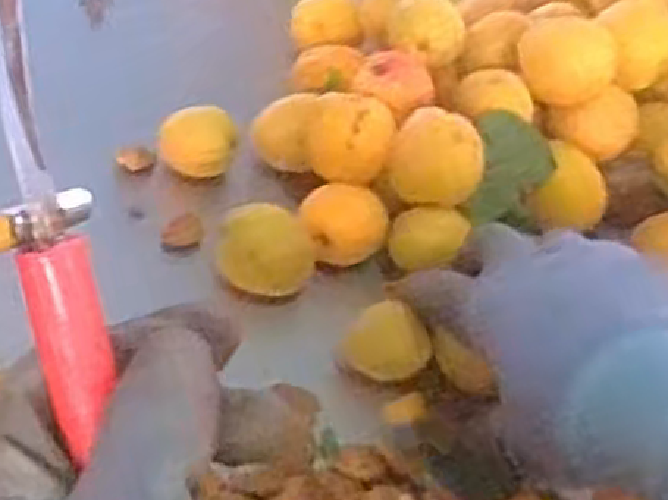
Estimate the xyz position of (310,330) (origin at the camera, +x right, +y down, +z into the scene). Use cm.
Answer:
(-1.3, 3.8, 52.4)

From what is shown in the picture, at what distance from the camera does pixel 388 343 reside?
0.481 m

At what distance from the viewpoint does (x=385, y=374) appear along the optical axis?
0.484m

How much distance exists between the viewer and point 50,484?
0.238m

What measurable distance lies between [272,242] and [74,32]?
0.235m

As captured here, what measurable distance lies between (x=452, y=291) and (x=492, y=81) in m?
0.147

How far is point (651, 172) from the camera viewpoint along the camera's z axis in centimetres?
57.7

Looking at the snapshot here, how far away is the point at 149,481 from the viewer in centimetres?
22.4

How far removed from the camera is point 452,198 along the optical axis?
51.9 cm

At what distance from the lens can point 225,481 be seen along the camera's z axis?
427mm

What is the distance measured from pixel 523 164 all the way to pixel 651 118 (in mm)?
93

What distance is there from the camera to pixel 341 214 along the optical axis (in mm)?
524

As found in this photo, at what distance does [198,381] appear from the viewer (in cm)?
24.4

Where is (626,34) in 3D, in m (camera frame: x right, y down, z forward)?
(0.144, -0.111, 0.577)

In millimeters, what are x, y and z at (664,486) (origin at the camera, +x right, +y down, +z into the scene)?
(96, 70, 353)
